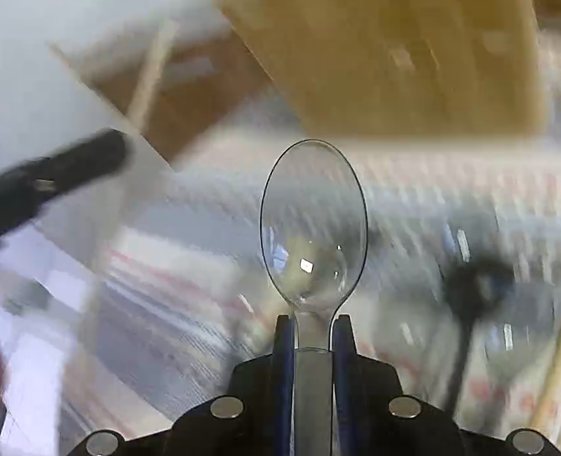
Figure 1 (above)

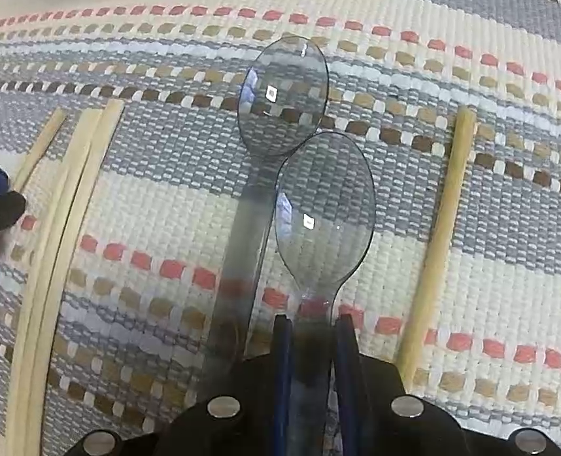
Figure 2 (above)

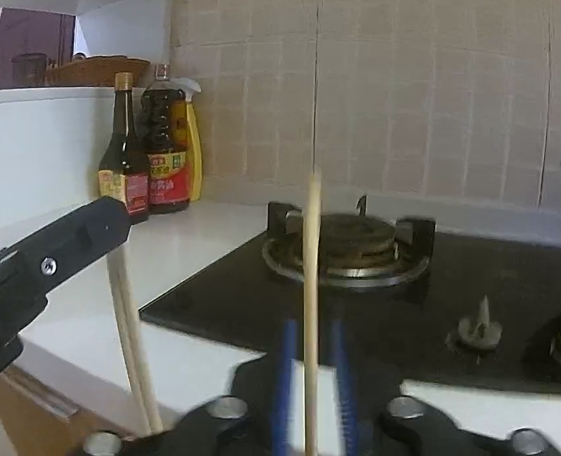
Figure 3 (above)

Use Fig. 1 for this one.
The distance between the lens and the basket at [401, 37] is 7.9 inches.
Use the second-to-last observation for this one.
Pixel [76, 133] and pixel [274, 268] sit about 4.4 inches from each other.
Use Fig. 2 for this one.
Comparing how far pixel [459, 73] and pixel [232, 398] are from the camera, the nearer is pixel [232, 398].
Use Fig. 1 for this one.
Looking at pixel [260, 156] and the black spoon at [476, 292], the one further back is pixel [260, 156].
